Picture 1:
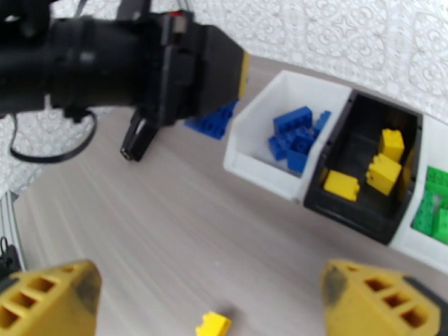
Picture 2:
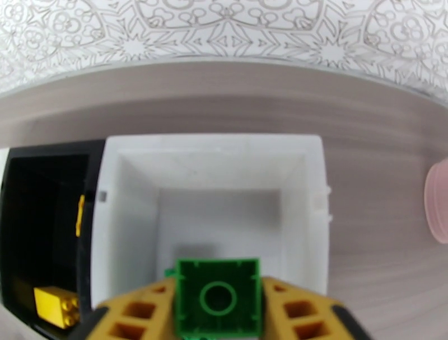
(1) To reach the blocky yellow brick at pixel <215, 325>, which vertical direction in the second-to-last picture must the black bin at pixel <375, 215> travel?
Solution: down
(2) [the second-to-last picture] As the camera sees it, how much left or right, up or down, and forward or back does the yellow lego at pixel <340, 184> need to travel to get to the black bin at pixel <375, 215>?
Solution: 2.6 centimetres to the right; 3.0 centimetres down; 4.8 centimetres back
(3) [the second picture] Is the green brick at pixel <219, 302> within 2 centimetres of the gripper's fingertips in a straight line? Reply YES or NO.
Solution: YES
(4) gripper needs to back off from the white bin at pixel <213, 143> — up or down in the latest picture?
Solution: down
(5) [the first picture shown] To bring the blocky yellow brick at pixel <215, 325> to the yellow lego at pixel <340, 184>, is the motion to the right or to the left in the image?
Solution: right
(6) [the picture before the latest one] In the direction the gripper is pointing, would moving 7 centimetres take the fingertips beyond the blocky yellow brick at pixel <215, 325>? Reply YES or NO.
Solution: YES
